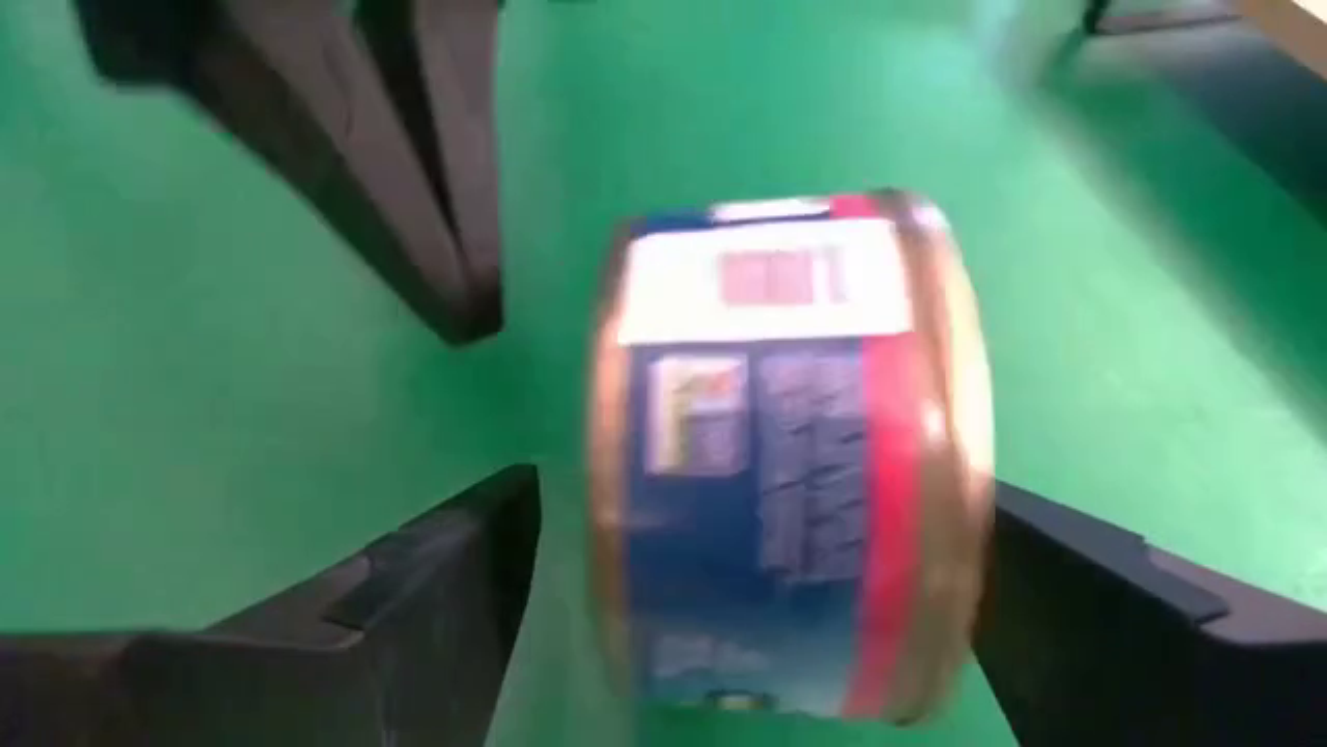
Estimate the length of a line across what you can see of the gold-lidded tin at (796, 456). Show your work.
Actual size: about 4.4 cm
Endpoints: (589, 456), (992, 456)
Size in the image = 992 - 589 = 403 px
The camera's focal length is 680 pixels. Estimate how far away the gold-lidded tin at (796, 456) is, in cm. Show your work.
Depth = focal length * actual size / size in the image = 680 * 4.4 / 403 = 7.4 cm
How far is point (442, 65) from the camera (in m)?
0.111
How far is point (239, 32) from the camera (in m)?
0.094
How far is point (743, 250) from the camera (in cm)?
8.4
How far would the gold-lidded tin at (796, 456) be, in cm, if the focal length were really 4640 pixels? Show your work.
Depth = focal length * actual size / size in the image = 4640 * 4.4 / 403 = 50.7 cm
